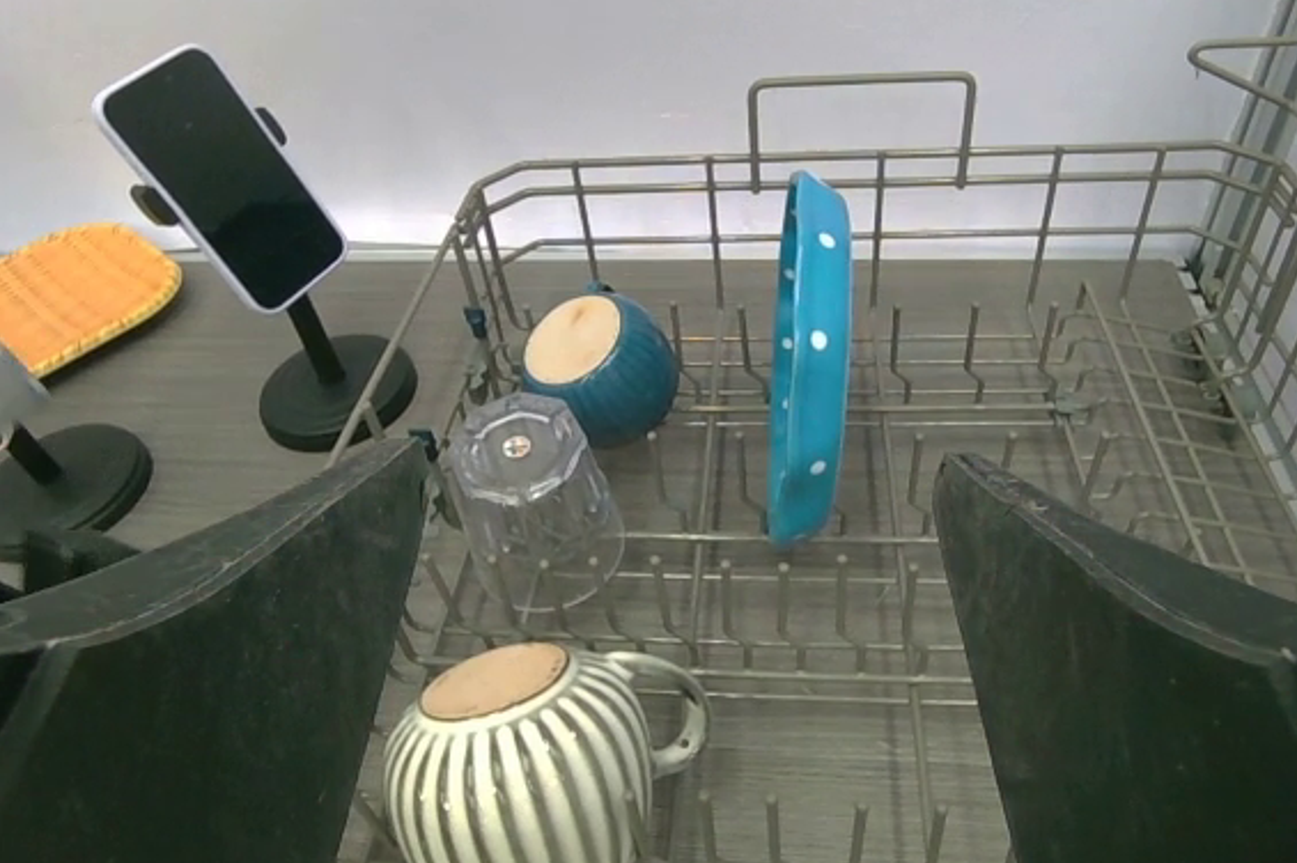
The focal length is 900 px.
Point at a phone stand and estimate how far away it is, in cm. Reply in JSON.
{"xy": [79, 478], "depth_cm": 59.5}
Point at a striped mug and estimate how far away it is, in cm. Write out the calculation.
Location: (513, 767)
Edge pixels: (386, 779), (653, 779)
Span in pixels = 653 - 386 = 267 px
Real span: about 9.7 cm
Distance from the camera = focal length * real span / span in pixels = 900 * 9.7 / 267 = 32.7 cm
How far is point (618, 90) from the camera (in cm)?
71.1
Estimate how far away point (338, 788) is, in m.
0.12
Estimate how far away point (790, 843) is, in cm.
40.7
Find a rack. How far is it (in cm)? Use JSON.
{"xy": [1160, 389], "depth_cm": 57.7}
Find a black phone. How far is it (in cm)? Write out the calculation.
Location: (175, 118)
Edge pixels: (176, 214), (272, 136)
Span in pixels = sqrt((272 - 176)^2 + (214 - 136)^2) = 124 px
Real span: about 7.2 cm
Distance from the camera = focal length * real span / span in pixels = 900 * 7.2 / 124 = 52.3 cm
